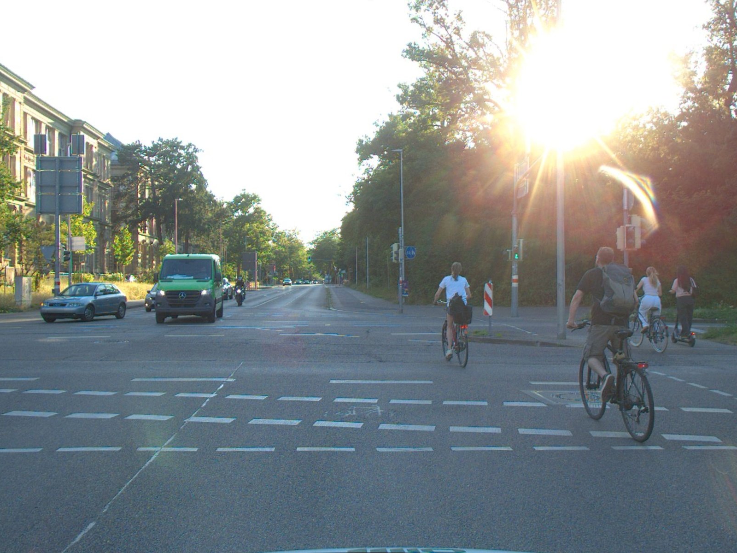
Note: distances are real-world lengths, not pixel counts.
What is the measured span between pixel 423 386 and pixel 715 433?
413 cm

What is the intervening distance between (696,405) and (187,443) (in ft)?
20.2

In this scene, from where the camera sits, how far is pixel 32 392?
393 inches

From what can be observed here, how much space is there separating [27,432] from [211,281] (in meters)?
18.3

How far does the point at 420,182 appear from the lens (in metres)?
47.4

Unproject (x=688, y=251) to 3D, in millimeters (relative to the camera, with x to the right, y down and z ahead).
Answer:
(15295, -1142, 35504)

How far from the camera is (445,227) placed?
4105 centimetres

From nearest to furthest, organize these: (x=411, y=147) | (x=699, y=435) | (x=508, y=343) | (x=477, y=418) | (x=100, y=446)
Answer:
(x=100, y=446) < (x=699, y=435) < (x=477, y=418) < (x=508, y=343) < (x=411, y=147)

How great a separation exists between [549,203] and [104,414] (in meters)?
30.3

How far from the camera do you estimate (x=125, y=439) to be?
7.11m

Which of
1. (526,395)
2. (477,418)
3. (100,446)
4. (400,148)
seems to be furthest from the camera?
(400,148)

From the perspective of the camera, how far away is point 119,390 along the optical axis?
10.3 meters

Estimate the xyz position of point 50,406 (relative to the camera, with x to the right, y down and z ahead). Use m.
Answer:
(-3.87, 1.50, 9.06)

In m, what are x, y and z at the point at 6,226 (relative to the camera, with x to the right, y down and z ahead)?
(-16.75, -2.20, 34.40)

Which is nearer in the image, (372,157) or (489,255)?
(489,255)

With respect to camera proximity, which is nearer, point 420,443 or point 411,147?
point 420,443

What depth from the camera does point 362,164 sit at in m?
48.9

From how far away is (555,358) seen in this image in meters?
14.4

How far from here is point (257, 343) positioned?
17.2 meters

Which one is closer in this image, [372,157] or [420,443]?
[420,443]

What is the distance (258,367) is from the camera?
12.8 m

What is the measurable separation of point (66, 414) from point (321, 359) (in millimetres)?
6112

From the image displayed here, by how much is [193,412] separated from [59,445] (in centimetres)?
188
